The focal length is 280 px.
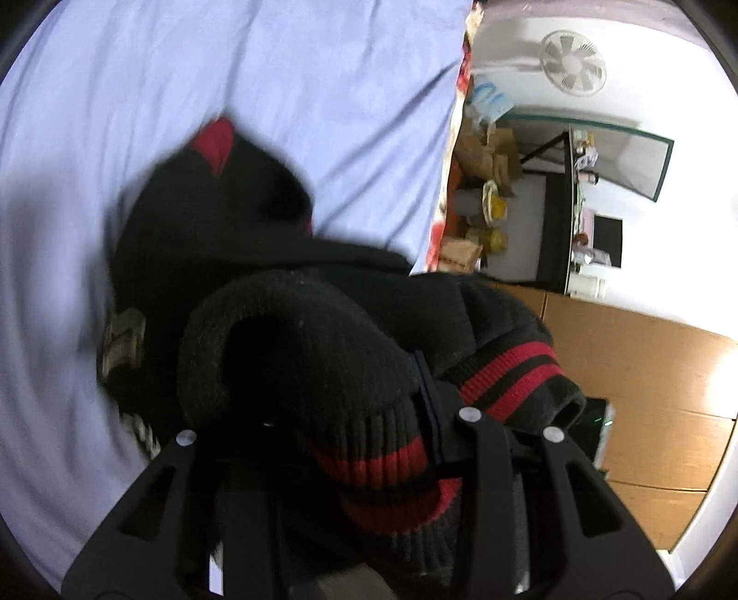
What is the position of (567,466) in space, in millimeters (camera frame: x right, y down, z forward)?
(54, 45, 54)

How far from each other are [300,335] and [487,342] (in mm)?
91

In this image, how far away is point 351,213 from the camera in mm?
275

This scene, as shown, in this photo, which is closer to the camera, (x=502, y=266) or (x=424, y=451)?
(x=424, y=451)

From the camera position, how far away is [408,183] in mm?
344

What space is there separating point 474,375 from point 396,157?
0.281 metres

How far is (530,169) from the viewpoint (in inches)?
64.50

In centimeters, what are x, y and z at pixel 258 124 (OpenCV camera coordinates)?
(-8.2, -12.9, 16.9)

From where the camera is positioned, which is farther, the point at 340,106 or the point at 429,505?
the point at 340,106

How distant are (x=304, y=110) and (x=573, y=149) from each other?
62.75 inches

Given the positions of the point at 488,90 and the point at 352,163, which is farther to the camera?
the point at 488,90

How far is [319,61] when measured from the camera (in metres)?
0.184

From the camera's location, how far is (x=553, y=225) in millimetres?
1510

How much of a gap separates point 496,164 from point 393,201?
53.33 inches

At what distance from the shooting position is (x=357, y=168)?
0.266 metres

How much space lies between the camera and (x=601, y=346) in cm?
95.7

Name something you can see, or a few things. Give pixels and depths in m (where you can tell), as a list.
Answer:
- bed edge stand cluttered boxes [484,184]: 1.491 m
- wooden floor [645,369]
- lilac bedsheet [276,74]: 0.162 m

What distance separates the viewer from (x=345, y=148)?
0.809 feet
